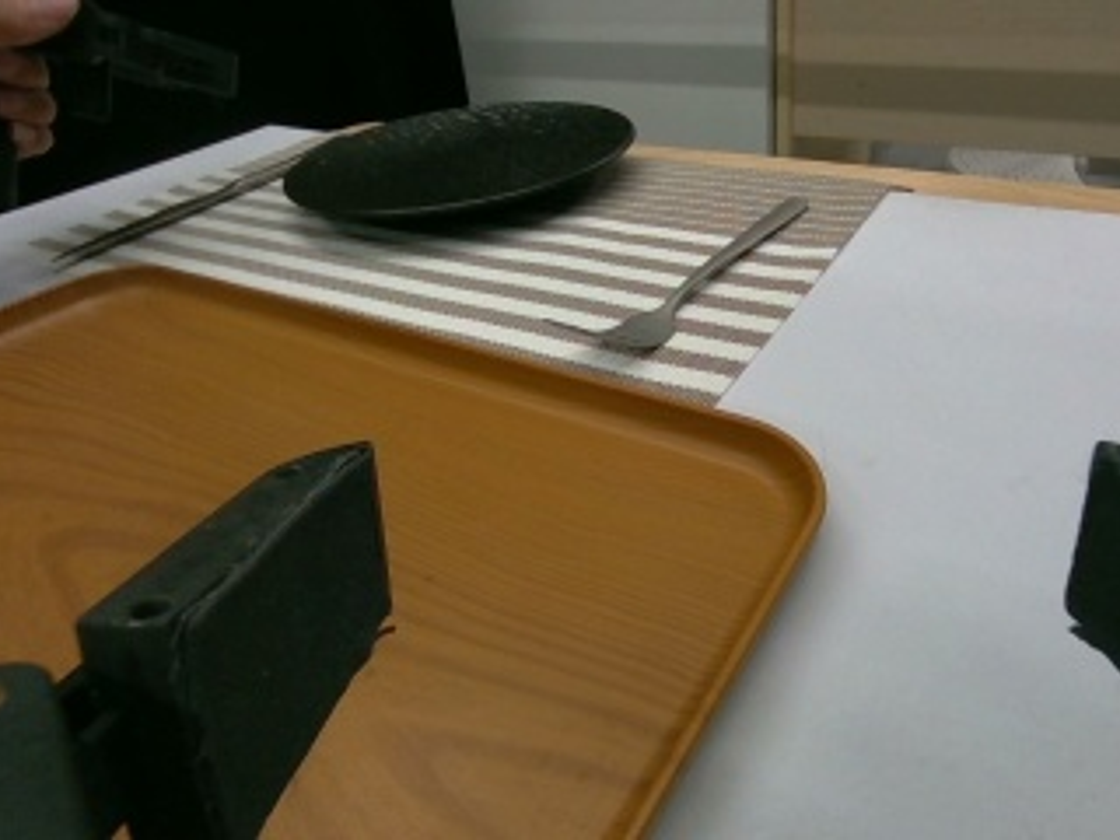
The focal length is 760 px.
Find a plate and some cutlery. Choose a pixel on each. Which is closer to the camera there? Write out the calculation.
Plate: at (453, 162), depth ~ 48.0 cm
Cutlery: at (638, 334), depth ~ 30.0 cm
Compare the depths: 30.0 < 48.0
Answer: cutlery
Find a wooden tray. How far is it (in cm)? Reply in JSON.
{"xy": [603, 512], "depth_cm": 21.6}
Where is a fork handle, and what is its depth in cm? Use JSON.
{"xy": [796, 204], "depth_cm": 39.2}
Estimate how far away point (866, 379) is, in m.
0.264
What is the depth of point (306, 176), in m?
0.448
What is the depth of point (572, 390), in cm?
25.7
